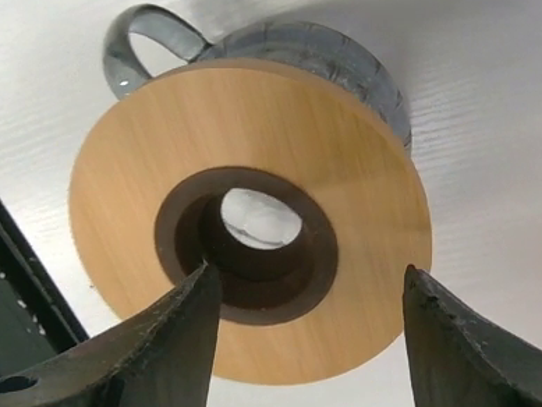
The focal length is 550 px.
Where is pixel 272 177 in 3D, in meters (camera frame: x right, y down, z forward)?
(0.001, -0.008, 0.164)

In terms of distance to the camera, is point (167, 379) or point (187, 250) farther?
point (187, 250)

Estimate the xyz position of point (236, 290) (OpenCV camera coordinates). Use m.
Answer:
(-0.012, 0.031, 0.198)

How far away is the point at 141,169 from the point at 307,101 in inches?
2.24

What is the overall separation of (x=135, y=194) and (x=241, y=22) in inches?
4.42

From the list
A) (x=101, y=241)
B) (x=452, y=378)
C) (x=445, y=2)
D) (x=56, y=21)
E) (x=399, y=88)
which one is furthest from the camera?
(x=56, y=21)

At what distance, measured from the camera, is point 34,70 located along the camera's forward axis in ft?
0.94

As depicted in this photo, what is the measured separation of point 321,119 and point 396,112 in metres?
0.10

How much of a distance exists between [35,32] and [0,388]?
9.43 inches

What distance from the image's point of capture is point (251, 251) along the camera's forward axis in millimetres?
203

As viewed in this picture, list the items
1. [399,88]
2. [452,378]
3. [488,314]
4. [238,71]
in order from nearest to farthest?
[452,378] → [238,71] → [399,88] → [488,314]

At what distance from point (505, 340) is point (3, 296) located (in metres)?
0.35

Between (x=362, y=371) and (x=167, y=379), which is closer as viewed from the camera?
(x=167, y=379)

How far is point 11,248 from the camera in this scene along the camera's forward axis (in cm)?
34.8

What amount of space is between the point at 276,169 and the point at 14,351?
30.5 cm

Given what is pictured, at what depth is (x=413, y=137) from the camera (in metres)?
0.26

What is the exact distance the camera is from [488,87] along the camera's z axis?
0.24m

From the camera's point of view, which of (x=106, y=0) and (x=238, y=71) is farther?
(x=106, y=0)

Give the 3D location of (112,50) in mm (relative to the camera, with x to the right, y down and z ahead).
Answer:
(-54, -52, 193)

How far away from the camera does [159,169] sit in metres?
0.17

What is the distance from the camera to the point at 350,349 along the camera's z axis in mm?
190

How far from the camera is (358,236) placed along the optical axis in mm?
169

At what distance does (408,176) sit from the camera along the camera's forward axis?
15.6 centimetres
